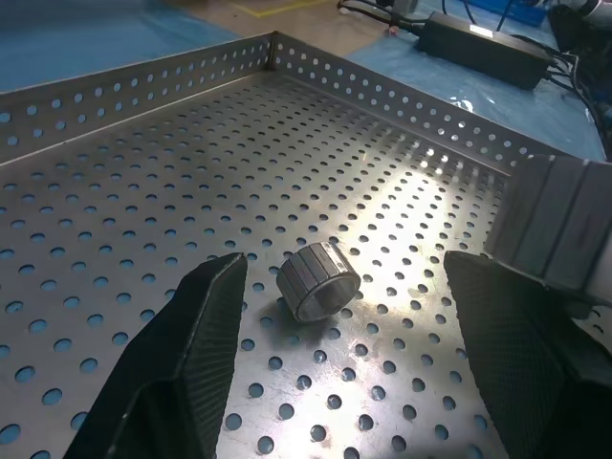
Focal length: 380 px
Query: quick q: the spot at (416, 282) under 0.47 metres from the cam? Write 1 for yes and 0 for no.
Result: 1
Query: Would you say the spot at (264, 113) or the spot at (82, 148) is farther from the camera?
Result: the spot at (264, 113)
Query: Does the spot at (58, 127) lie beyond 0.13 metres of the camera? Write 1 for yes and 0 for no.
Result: 1
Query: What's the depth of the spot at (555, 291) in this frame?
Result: 0.077 metres
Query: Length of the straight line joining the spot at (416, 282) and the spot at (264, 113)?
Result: 0.207 metres
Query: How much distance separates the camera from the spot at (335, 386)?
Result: 0.160 metres
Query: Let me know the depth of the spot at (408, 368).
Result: 0.174 metres
